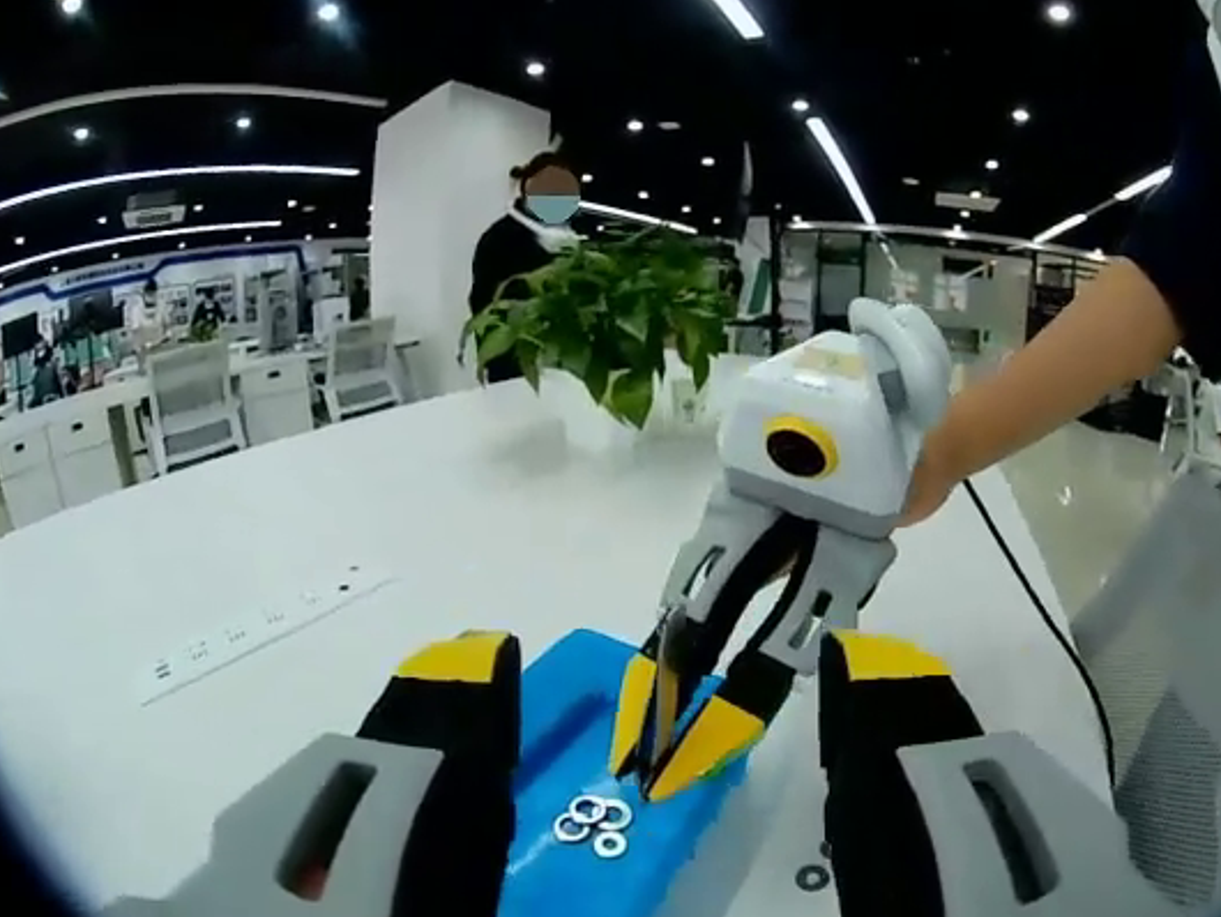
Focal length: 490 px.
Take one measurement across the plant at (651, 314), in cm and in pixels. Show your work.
Physical size ~ 30.7 cm
Opposite edges: (528, 376), (719, 281)
Size in the image = sqrt((719 - 528)**2 + (376 - 281)**2) = 213 px
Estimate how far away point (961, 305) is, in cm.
477.6
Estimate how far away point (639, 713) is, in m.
0.153
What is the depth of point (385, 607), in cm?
32.9
